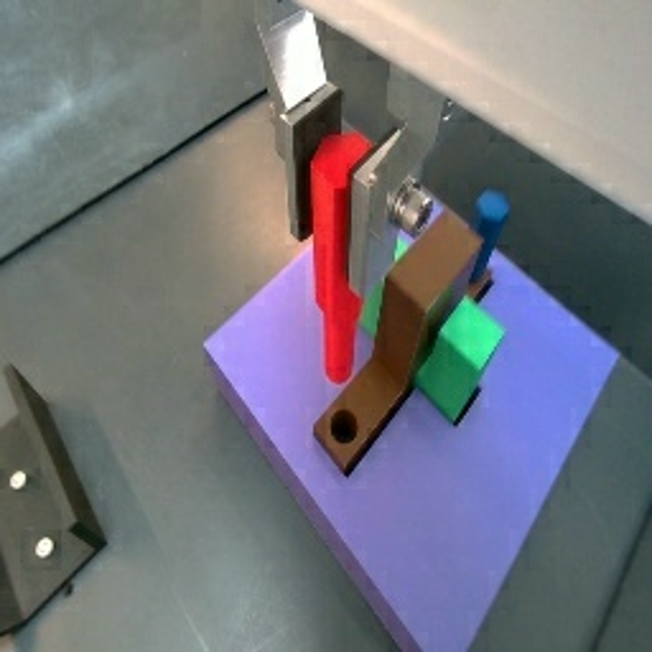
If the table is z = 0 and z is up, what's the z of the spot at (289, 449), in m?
0.054
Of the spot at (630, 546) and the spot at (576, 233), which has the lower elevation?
spot at (630, 546)
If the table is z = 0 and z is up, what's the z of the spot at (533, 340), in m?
0.054
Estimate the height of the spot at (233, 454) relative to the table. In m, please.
0.000
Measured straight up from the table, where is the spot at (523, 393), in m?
0.054
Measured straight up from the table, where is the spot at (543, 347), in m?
0.054
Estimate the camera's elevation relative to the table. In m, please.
0.313
